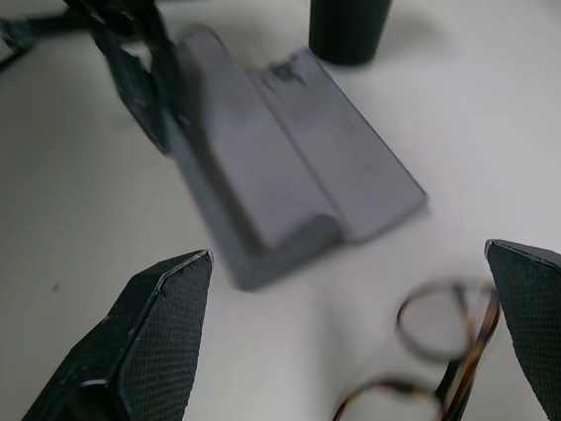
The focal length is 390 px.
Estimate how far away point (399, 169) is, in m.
0.252
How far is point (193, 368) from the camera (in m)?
0.085
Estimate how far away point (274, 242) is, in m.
0.193
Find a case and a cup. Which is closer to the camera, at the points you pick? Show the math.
Case: at (298, 159), depth ≈ 21.6 cm
Cup: at (348, 28), depth ≈ 29.7 cm
Depths: 21.6 < 29.7
Answer: case
